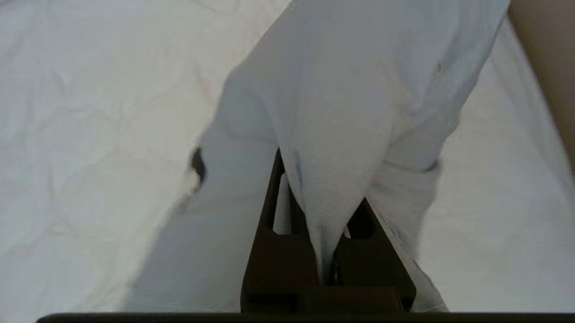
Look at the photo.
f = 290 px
Distance of the spot at pixel (33, 114) from the lens? (Unit: mm) Just the number. 694
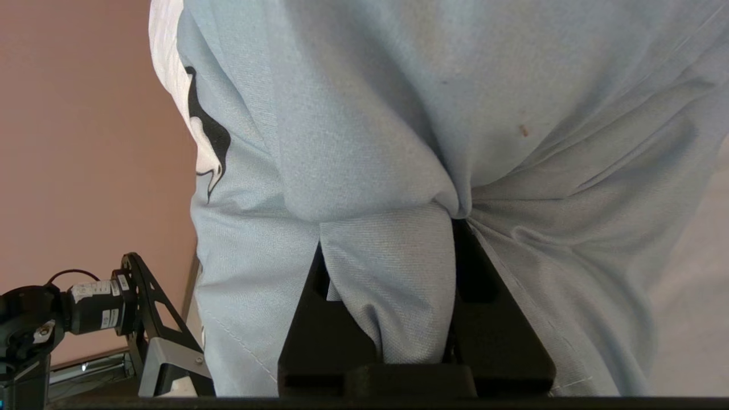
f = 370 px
Distance of the spot at pixel (62, 308) from the lens? (Unit: mm) Just the number. 569
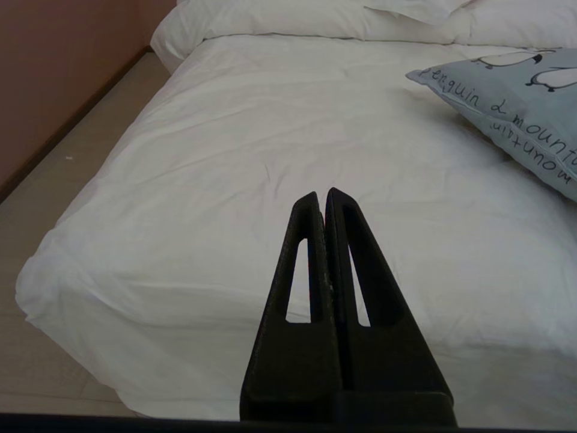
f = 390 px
Distance of the spot at pixel (508, 73) from the lens? (Unit: mm) Just the number. 605
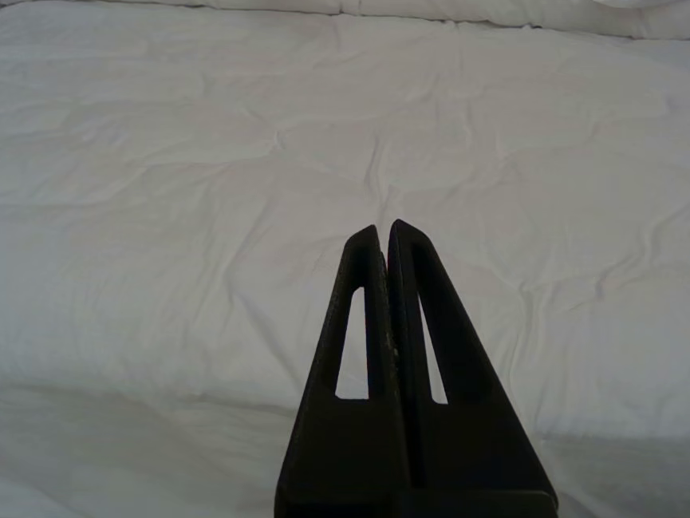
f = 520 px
Distance of the spot at pixel (230, 365) from the lens? (Unit: mm) Just the number. 418
